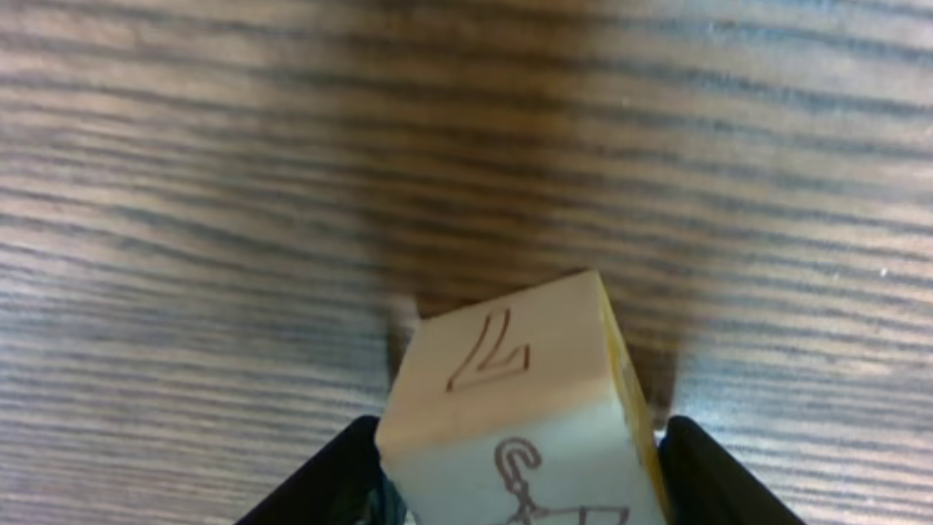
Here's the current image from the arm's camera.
Input: How distant is the tan cube from the gripper fingertips?
Output: I estimate 1 inch.
